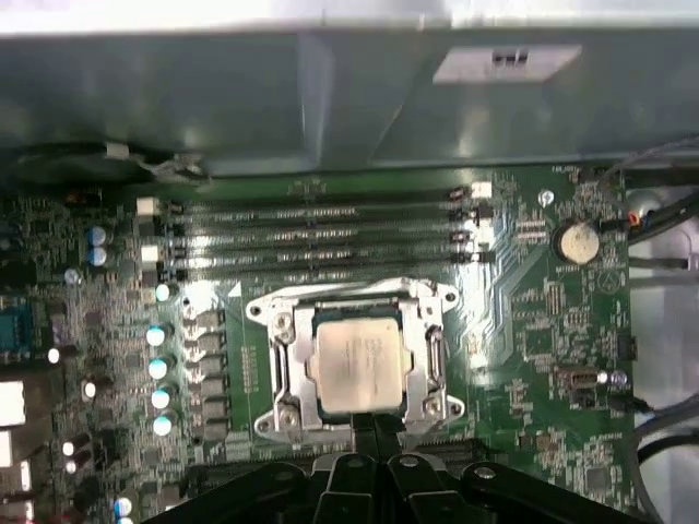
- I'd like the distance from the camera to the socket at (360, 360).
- approx. 20.2 cm
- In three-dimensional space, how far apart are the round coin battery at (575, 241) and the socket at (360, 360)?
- approx. 12.0 cm
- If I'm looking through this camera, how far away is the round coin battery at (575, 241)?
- approx. 21.2 cm
